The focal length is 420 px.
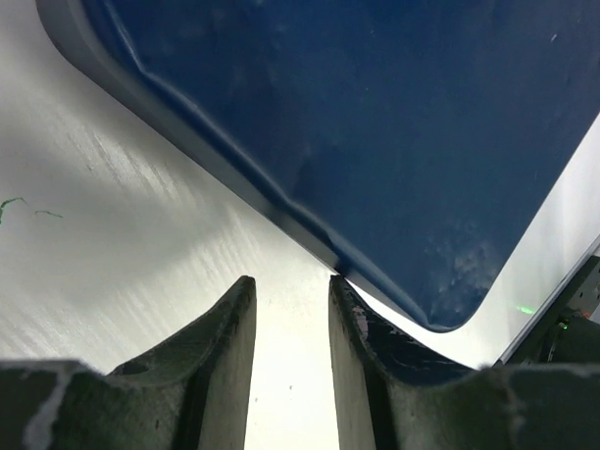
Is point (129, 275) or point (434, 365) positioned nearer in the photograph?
point (434, 365)

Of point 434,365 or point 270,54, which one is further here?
point 270,54

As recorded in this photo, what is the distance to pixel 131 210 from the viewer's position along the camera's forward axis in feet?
0.47

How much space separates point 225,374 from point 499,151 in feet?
0.41

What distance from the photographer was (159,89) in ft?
0.29

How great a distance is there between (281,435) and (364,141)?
17.1 cm

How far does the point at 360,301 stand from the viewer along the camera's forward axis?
0.377 ft

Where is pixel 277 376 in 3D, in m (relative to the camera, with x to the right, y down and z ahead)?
(-0.011, 0.075, 0.207)

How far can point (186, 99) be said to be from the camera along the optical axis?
9.0cm

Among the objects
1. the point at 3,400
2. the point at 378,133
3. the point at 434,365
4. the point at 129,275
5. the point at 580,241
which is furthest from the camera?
the point at 580,241

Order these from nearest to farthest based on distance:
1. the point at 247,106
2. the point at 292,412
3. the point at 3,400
1. the point at 3,400
2. the point at 247,106
3. the point at 292,412

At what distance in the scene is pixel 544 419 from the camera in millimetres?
31

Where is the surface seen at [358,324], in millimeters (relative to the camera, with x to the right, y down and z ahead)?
(13, 23, 96)

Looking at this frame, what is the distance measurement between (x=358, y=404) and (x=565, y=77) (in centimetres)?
15.6

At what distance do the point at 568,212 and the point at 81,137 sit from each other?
1.267ft

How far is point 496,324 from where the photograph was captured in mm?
343

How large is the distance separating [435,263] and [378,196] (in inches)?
1.50

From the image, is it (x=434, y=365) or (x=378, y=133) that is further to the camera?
(x=378, y=133)

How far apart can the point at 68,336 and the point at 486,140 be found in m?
0.16

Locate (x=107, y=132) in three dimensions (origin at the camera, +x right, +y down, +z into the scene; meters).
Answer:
(-0.061, -0.029, 0.133)

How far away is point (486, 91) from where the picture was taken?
5.57 inches

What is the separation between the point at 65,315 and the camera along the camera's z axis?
5.49 inches

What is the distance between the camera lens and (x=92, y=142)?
0.430 ft
